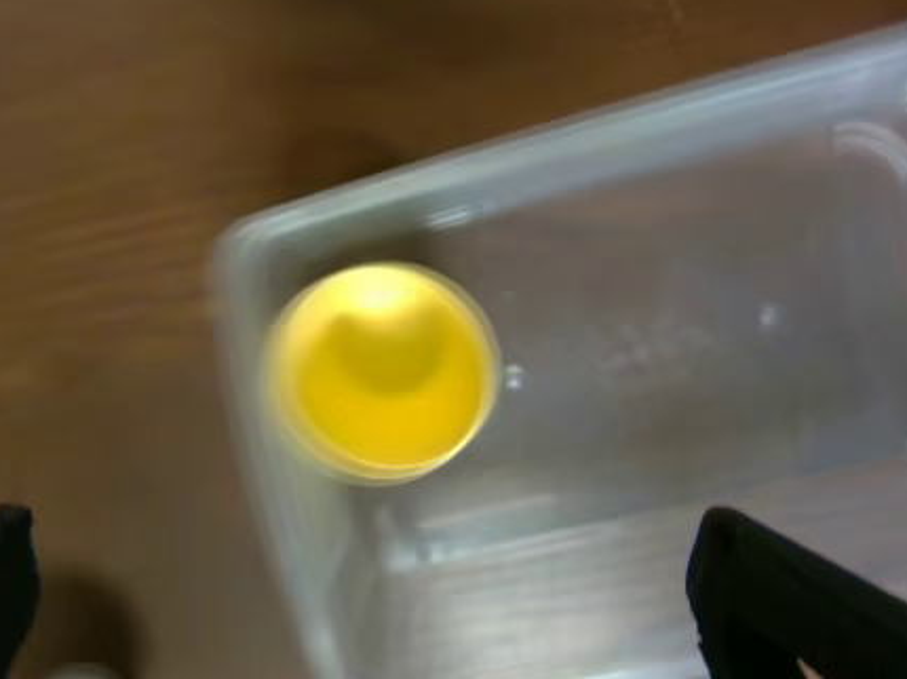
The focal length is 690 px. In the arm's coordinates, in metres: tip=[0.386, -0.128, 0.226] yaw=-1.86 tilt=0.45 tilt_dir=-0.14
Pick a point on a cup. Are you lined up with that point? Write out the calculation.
Cup: pixel (380, 367)
Spot straight below the gripper: (382, 384)
Offset right in the picture ≈ -0.001 m
Offset up in the picture ≈ 0.006 m
Picture right, in the arm's axes = (cos(yaw), sin(yaw)) = (cos(-1.86), sin(-1.86)) = (-0.285, -0.958)
Picture up, in the arm's axes = (-sin(yaw), cos(yaw)) = (0.958, -0.285)
Move = offset right · picture right + offset up · picture up = -0.001 · (-0.285, -0.958) + 0.006 · (0.958, -0.285) = (0.006, -0.001) m
New position = tip + move = (0.386, -0.128) + (0.006, -0.001) = (0.392, -0.129) m
Distance to move = √(0.006² + (-0.001)²) = 0.006 m
Lined up (within 0.02 m)? 0.006 < 0.02, so yes
